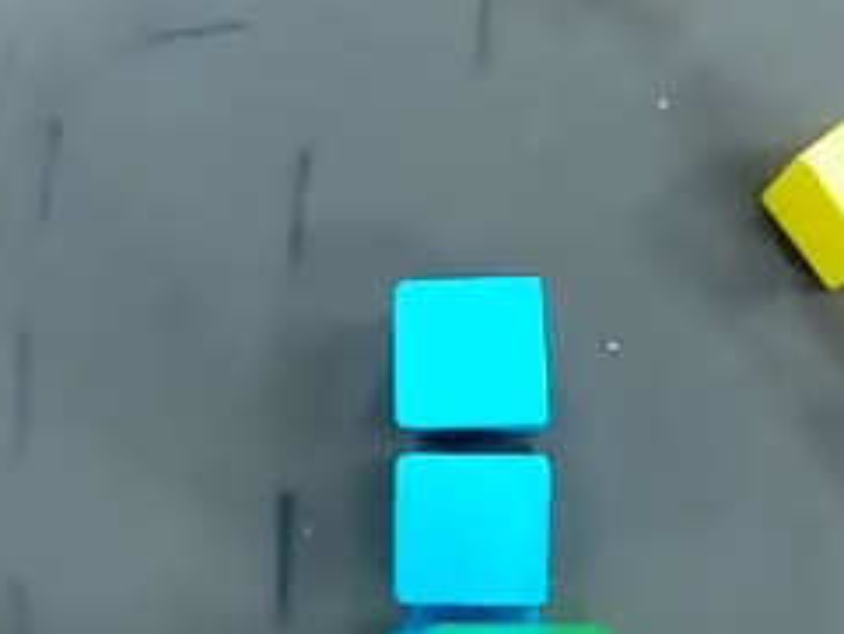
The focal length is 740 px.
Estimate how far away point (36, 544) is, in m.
0.171
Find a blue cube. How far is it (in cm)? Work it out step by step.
Pixel: (464, 334)
Endpoints: (471, 278), (471, 432)
Apparent span = 432 - 278 = 154 px
Physical span ~ 3.1 cm
Distance from the camera = focal length * physical span / apparent span = 740 * 3.1 / 154 = 14.9 cm
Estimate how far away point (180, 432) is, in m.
0.174
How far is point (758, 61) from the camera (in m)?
0.183
